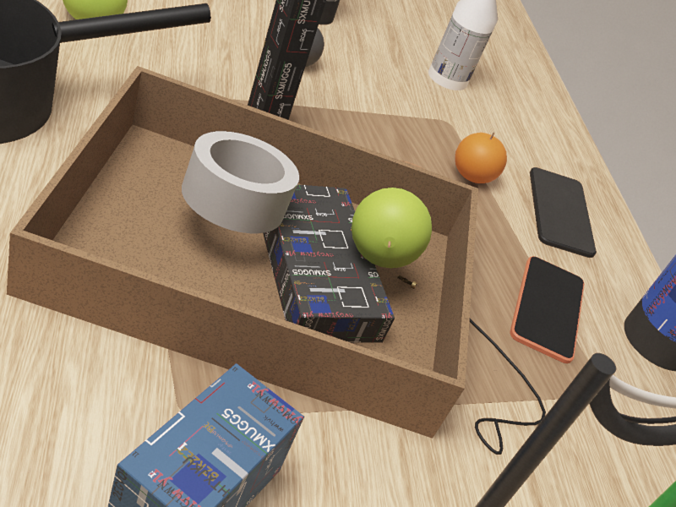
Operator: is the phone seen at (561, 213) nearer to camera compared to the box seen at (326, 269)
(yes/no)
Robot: no
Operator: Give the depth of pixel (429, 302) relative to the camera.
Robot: about 89.2 cm
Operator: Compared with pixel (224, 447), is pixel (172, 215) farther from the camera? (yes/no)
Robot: yes
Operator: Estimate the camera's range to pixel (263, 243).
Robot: about 88.0 cm
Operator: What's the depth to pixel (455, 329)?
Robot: about 78.6 cm
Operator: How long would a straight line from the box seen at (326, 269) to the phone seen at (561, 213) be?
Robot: about 40.2 cm
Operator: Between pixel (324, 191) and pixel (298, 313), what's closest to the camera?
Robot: pixel (298, 313)
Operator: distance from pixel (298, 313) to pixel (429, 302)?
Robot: about 17.8 cm
